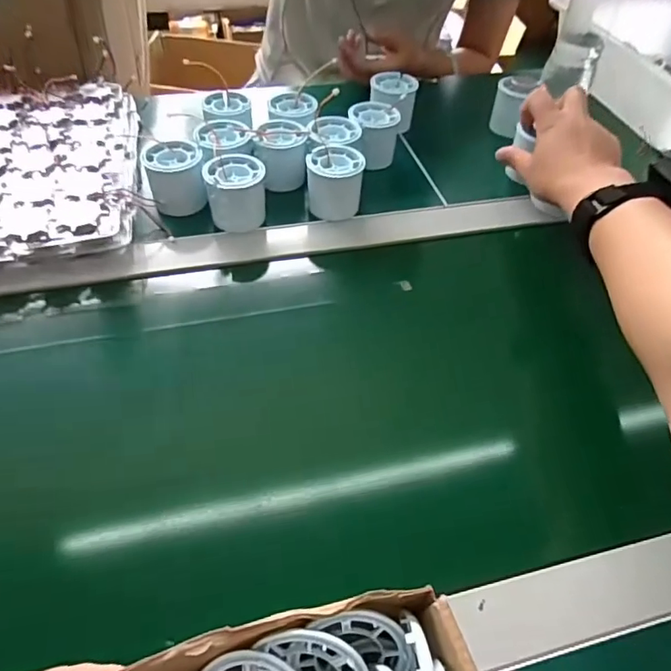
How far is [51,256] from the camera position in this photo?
44.1 cm

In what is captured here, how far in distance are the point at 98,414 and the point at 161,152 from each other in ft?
2.095

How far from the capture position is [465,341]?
0.722m

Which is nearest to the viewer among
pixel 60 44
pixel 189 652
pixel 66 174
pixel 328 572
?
pixel 189 652

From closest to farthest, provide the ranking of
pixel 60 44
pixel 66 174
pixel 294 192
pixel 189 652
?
pixel 189 652
pixel 66 174
pixel 294 192
pixel 60 44

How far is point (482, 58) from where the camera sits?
81.3 centimetres

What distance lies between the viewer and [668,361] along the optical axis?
0.971 ft

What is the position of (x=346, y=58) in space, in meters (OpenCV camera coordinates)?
(0.014, -0.348, 0.648)

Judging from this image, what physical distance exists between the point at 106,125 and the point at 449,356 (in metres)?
0.508

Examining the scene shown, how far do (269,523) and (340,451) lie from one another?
14.2cm

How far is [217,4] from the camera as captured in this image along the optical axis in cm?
241.9

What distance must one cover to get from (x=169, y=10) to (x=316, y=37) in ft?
6.745

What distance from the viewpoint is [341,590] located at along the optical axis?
27.28 inches

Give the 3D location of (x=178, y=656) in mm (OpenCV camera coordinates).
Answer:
(-65, 133, 213)

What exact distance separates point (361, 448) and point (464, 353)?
20.6 centimetres

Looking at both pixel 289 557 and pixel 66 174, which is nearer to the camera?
pixel 66 174

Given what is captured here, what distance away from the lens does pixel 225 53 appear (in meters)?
1.730

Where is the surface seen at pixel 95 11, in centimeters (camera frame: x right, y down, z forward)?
(-29.3, -39.5, 62.9)

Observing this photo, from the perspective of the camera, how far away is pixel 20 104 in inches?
21.31

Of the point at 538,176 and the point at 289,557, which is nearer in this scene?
the point at 538,176

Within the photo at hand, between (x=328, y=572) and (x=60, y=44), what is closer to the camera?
(x=60, y=44)

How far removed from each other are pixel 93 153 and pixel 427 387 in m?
0.509

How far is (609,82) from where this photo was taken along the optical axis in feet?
2.092
